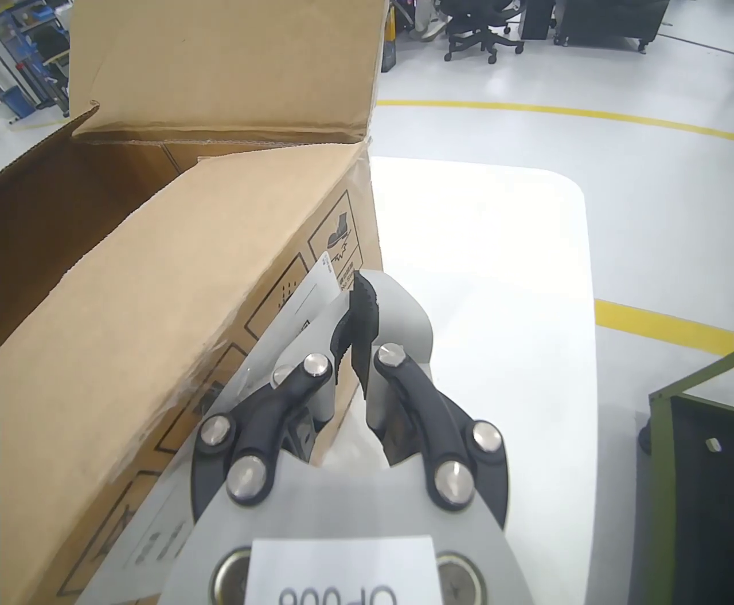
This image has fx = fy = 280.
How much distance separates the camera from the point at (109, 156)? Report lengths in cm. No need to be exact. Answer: 22 centimetres
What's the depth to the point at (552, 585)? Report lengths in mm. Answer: 136 millimetres
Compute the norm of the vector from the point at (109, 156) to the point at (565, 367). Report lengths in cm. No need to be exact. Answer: 41 centimetres
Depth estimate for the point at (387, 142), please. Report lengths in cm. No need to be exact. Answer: 162 centimetres
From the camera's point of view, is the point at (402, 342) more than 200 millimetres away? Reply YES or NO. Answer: NO
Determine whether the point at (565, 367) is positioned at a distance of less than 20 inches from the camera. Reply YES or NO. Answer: YES
